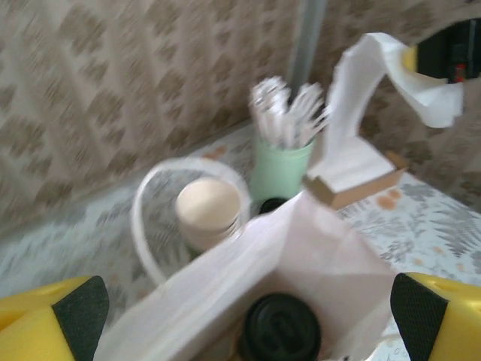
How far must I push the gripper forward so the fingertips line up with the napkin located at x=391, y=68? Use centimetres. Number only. 36.0
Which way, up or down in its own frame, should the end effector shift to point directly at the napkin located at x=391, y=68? up
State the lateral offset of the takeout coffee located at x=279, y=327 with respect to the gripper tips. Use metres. right by 0.038
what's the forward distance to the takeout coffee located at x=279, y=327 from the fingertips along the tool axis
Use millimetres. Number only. 149
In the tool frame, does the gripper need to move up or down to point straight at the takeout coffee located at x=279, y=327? down
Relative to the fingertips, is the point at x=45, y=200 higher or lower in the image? higher
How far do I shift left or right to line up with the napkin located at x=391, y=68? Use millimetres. right by 201
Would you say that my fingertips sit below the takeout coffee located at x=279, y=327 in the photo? no
